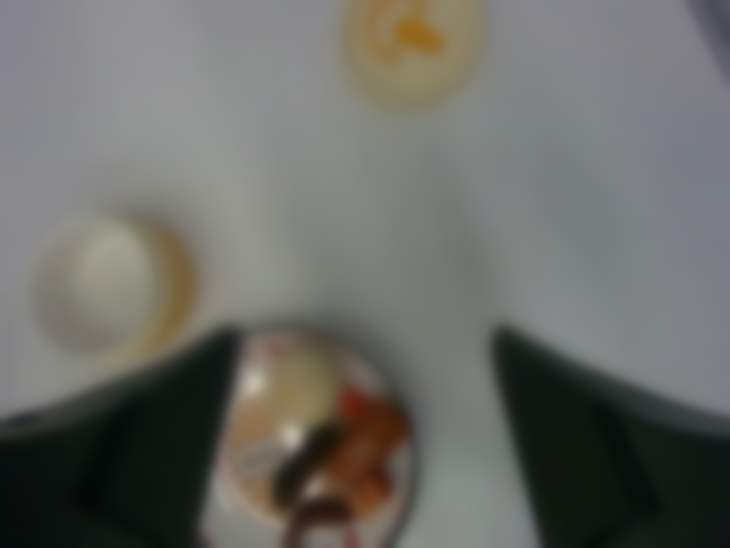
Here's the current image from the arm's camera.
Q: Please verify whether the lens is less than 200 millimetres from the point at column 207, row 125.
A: no
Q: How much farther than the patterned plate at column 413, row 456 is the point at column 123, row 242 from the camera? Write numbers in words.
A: fifty-three millimetres
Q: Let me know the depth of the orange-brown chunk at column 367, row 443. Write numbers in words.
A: three hundred eighteen millimetres
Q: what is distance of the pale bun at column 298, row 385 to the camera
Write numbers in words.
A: three hundred eight millimetres
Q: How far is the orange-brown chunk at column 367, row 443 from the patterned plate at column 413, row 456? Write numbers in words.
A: thirty-four millimetres
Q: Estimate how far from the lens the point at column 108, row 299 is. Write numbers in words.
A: three hundred seventy-eight millimetres
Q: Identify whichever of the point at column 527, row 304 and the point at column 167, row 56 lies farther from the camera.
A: the point at column 167, row 56
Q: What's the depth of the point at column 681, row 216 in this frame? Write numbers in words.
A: three hundred twenty-six millimetres
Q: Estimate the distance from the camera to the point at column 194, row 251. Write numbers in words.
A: three hundred eighty-one millimetres
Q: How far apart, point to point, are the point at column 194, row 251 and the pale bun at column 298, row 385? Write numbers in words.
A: one hundred fifty-eight millimetres
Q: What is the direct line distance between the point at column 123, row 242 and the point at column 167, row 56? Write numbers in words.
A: one hundred seventy-five millimetres
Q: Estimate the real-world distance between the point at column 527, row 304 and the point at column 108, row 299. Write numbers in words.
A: three hundred forty-four millimetres
